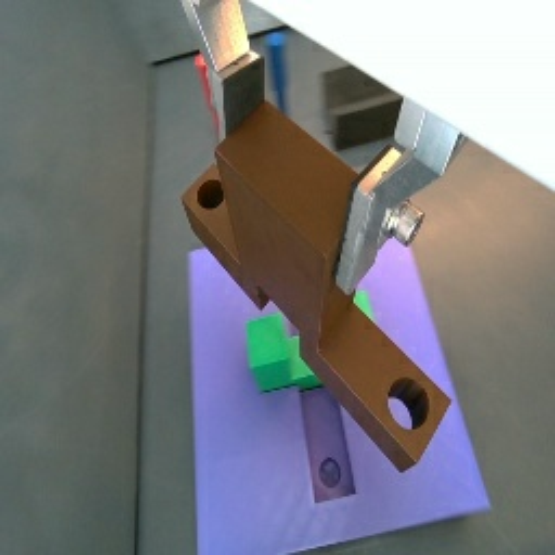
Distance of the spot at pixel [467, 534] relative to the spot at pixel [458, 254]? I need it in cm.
21.9 cm
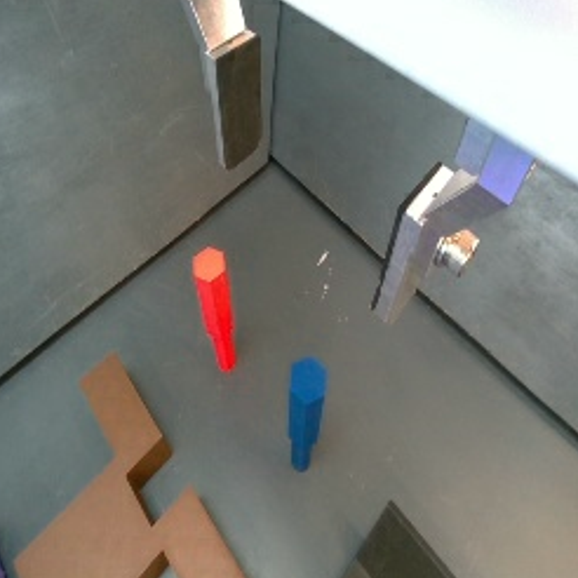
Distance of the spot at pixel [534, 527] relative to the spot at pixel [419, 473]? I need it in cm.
8.2 cm
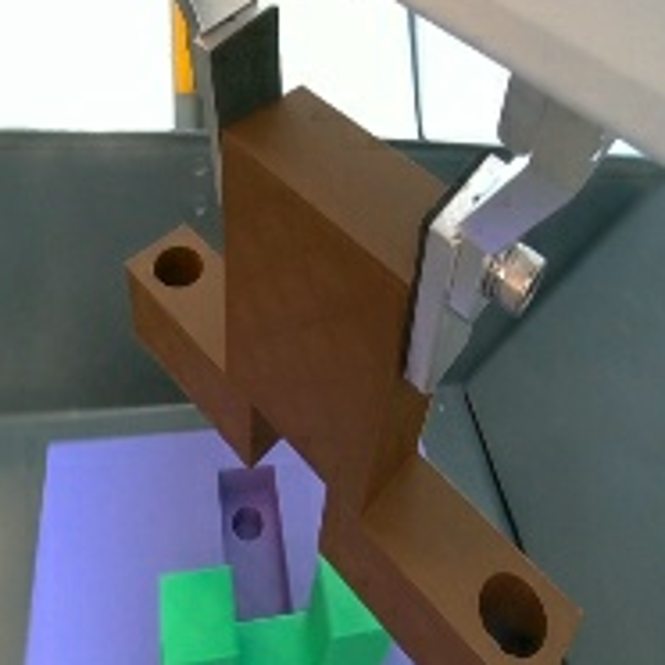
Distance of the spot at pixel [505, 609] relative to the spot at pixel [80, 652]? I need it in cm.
20.1 cm
